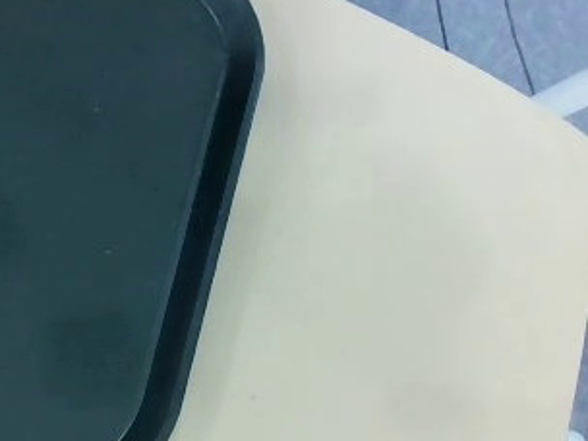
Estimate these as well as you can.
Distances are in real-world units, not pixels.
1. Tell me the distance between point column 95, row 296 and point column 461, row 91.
roughly 23.0 cm
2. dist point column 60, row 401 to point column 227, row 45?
About 18.0 cm, straight-line.
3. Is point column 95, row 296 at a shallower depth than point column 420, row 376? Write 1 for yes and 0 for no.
1
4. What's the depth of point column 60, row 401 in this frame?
Depth: 26.4 cm.
